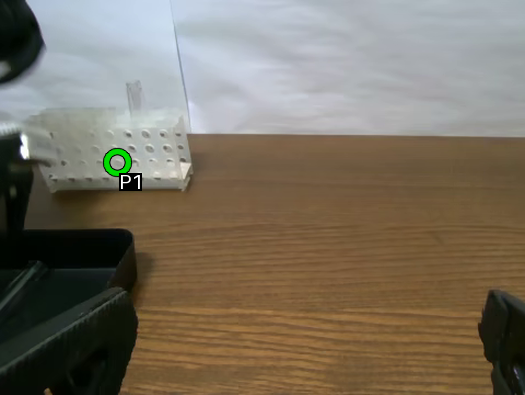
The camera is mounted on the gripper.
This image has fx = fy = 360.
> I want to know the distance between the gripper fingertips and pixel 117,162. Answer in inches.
17.2
